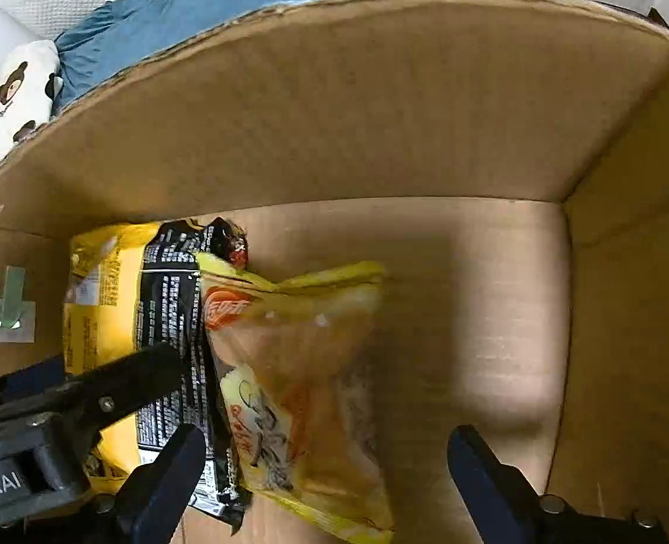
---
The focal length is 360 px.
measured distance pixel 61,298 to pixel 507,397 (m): 0.299
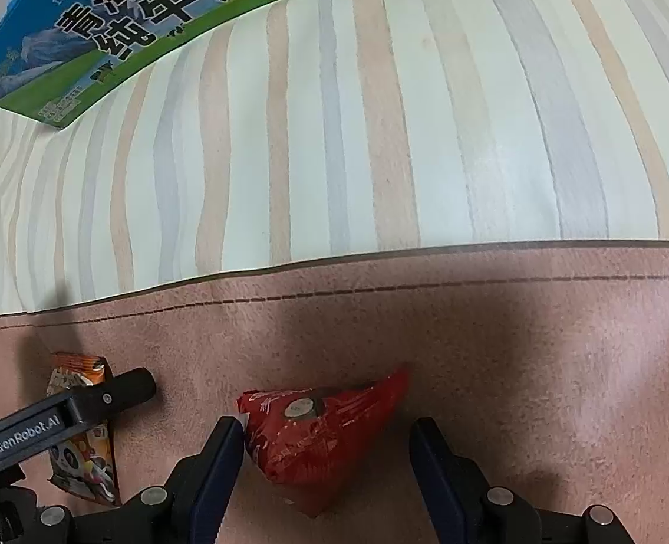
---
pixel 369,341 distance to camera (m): 0.129
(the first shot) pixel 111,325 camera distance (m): 0.173
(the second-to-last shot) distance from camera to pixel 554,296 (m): 0.130
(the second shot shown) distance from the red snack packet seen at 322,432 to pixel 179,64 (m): 0.222
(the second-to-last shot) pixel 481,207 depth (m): 0.144
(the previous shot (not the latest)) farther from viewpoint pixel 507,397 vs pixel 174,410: pixel 174,410
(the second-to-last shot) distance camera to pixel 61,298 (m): 0.223
